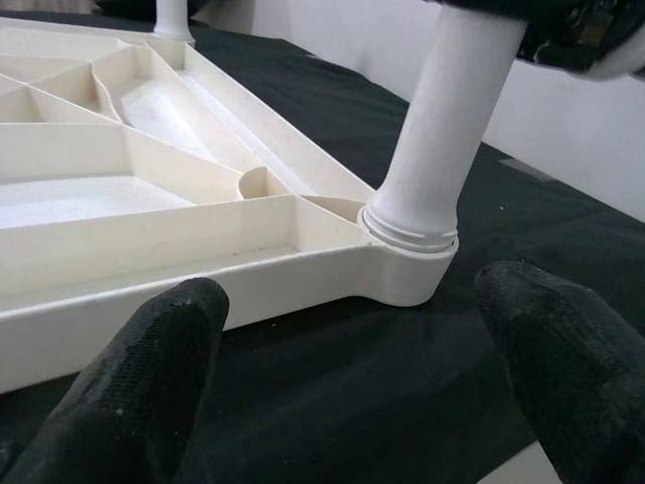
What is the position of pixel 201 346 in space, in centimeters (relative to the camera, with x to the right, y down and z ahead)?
(-2.4, 2.1, 8.0)

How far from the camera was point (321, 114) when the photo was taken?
0.561m

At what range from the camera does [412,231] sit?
237 mm

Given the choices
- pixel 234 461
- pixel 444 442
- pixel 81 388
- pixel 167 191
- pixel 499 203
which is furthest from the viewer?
pixel 499 203

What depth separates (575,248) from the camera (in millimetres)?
373

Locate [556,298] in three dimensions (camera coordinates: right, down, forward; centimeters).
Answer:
(4.3, 1.1, 7.6)

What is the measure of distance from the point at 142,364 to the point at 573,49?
0.209m

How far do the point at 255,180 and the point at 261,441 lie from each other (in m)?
0.172

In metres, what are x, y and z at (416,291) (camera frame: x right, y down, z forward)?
(0.055, 0.031, 0.248)

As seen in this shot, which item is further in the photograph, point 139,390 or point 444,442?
point 444,442

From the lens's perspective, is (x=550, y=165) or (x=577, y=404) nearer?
(x=577, y=404)

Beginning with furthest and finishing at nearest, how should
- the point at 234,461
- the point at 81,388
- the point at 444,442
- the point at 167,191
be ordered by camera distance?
the point at 167,191, the point at 444,442, the point at 234,461, the point at 81,388

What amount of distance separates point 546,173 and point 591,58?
406 mm

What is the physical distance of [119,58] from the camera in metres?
0.476

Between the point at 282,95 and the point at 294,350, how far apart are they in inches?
19.15

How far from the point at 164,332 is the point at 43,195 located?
0.271 m

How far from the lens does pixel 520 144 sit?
0.566m

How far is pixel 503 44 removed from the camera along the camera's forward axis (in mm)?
186

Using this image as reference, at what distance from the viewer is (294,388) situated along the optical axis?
7.39 inches

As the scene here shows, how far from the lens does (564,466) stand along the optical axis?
69 mm

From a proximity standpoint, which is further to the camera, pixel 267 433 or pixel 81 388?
pixel 267 433

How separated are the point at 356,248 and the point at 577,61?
0.137 m

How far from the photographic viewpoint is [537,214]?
42.6cm
